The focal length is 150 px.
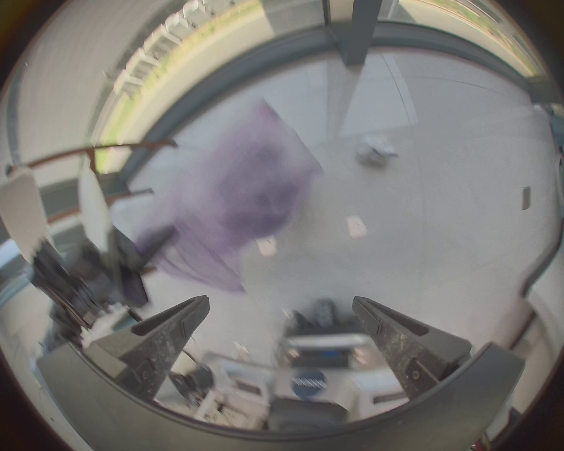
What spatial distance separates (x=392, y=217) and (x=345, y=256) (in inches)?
8.45

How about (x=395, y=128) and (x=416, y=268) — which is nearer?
(x=395, y=128)

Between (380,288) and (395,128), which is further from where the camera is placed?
(380,288)

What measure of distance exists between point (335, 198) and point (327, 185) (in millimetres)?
50

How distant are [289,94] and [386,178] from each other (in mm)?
415

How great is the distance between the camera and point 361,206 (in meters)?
0.460

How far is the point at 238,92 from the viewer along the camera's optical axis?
0.434 metres

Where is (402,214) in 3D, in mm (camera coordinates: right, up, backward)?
(408, 39, -424)

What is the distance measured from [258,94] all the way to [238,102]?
0.077m

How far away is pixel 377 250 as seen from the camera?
484 millimetres

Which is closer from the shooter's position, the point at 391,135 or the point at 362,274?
the point at 391,135

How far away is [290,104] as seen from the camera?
0.414m

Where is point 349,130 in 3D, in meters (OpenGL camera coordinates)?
(0.210, 0.294, -0.398)

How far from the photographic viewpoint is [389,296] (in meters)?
0.514

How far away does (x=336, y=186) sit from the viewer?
464mm

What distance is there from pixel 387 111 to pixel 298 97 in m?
0.286

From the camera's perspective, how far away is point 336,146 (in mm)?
426

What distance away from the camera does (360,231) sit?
48.3cm

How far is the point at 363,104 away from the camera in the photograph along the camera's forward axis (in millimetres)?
357

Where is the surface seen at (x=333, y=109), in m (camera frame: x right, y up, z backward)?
(0.164, 0.360, -0.389)

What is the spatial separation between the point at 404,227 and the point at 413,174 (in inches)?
7.04
